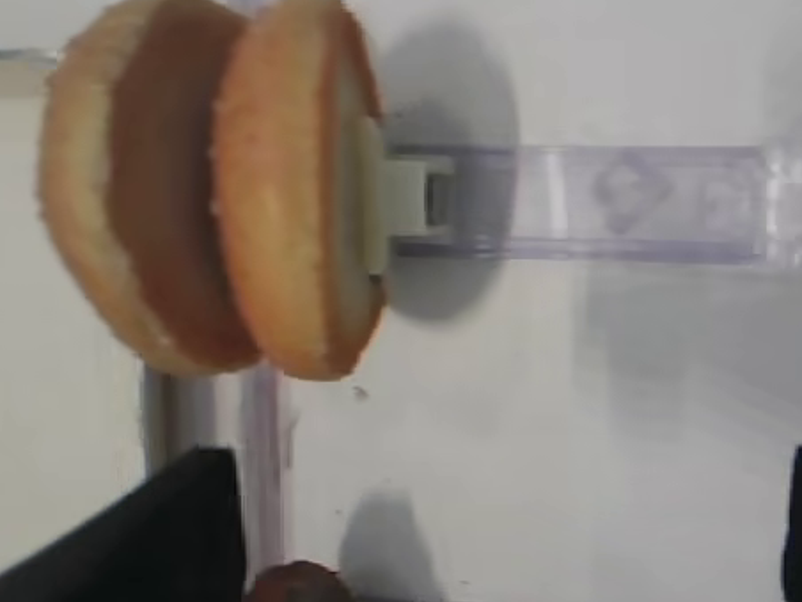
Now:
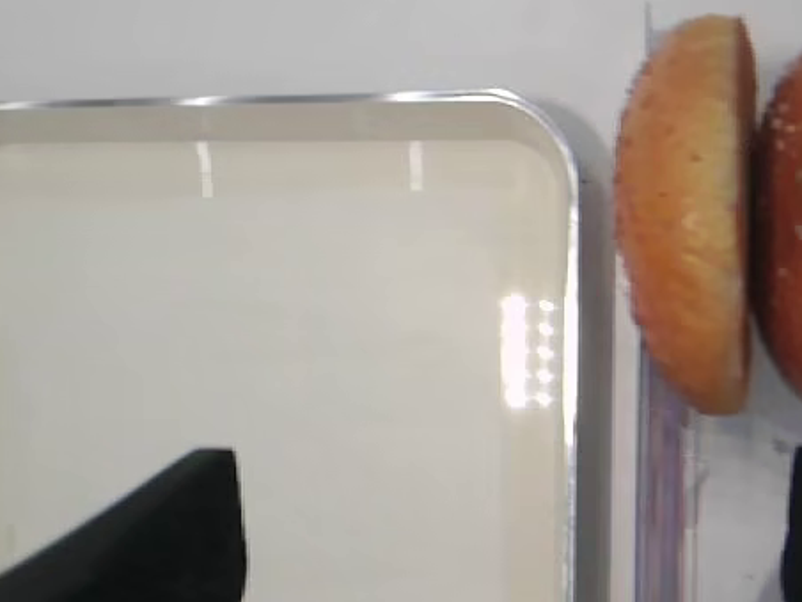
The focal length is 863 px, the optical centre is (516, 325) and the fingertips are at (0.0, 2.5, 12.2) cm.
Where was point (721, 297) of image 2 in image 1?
[110, 272]
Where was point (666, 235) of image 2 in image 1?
[59, 210]
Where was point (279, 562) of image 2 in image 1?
out of view
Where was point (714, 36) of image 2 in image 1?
[127, 15]
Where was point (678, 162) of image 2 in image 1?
[58, 141]
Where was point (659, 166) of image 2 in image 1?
[47, 144]
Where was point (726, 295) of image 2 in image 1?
[113, 270]
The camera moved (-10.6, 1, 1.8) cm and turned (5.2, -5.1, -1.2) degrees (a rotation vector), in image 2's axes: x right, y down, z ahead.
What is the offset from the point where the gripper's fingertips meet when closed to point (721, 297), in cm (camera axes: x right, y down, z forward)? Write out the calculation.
Match in image 1: (110, 272)
Lens distortion: small
With the camera's turn undone = (110, 272) rotated by (-5.2, 5.1, 1.2) degrees = (201, 344)
Disparity in x = 201 − 721 = -520 px
Pixels from centre = 201 − 516 = -315 px
Depth = (focal length × move right − pixels from centre × move ahead) / disparity = (863 × (-10.6) − (-315) × 1.8) / (-520) = (-9147.8 − (-567)) / (-520) = -8580.8 / (-520) = 16.5 cm
Right of the camera = (x − centre x) × depth / focal length = (721 − 516) × 16.5 / 863 = 3.9 cm
Down from the camera = (y − centre y) × depth / focal length = (297 − 325) × 16.5 / 863 = -0.5 cm
Offset = (right, down, depth) − fingertips = (3.9, -0.5, 16.5) − (0.0, 2.5, 12.2) = (3.9, -3.0, 4.3) cm
Would the fingertips close on that exact spot? no
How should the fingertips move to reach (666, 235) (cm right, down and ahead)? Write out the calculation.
Match in image 1: (59, 210)
Lens distortion: small
With the camera's turn undone = (59, 210) rotated by (-5.2, 5.1, 1.2) degrees = (158, 284)
Disparity in x = 158 − 666 = -508 px
Pixels from centre = 158 − 516 = -358 px
Depth = (focal length × move right − pixels from centre × move ahead) / disparity = (863 × (-10.6) − (-358) × 1.8) / (-508) = (-9147.8 − (-644.4)) / (-508) = -8503.4 / (-508) = 16.7 cm
Right of the camera = (x − centre x) × depth / focal length = (666 − 516) × 16.7 / 863 = 2.9 cm
Down from the camera = (y − centre y) × depth / focal length = (235 − 325) × 16.7 / 863 = -1.7 cm
Offset = (right, down, depth) − fingertips = (2.9, -1.7, 16.7) − (0.0, 2.5, 12.2) = (2.9, -4.2, 4.5) cm
Would the fingertips close on that exact spot? no
